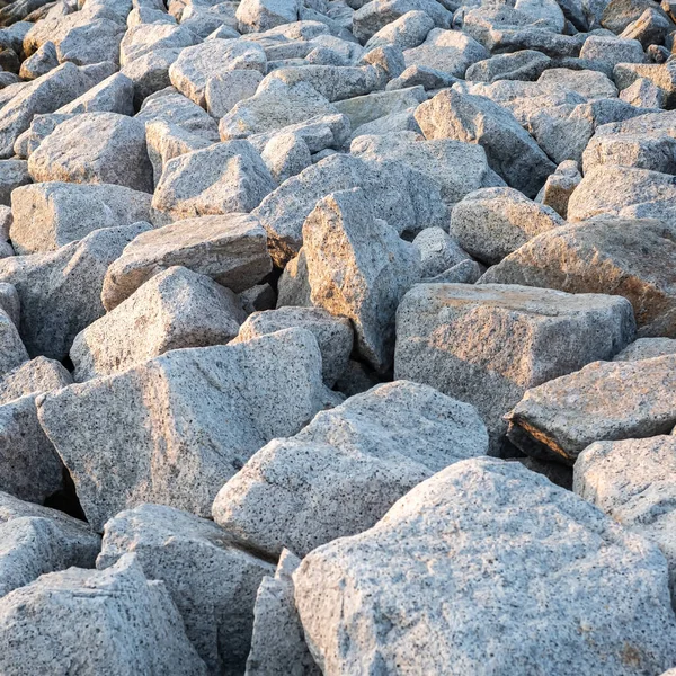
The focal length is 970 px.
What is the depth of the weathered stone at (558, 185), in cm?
575.0
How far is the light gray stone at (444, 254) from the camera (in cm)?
493.4
